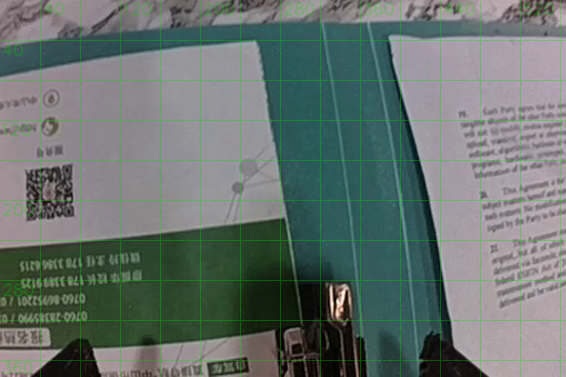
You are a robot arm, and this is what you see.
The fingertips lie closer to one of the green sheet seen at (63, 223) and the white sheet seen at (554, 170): the green sheet.
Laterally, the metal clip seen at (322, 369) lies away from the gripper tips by 2.1 cm to the right.
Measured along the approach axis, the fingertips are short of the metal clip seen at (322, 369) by 3.1 cm.
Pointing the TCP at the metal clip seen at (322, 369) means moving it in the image down.
